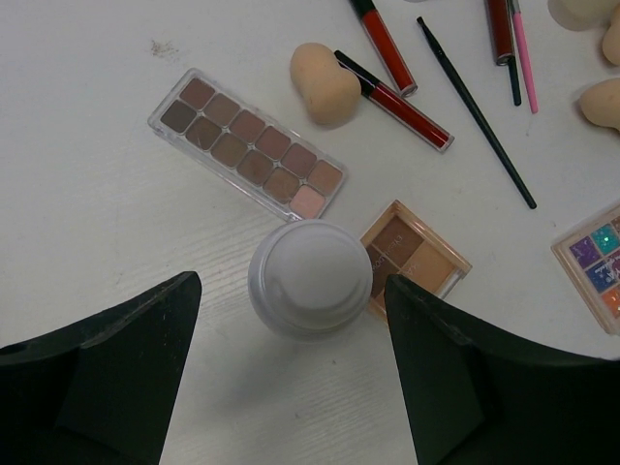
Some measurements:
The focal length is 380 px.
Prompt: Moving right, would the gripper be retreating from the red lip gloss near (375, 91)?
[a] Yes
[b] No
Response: b

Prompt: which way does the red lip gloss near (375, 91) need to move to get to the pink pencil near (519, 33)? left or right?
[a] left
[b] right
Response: b

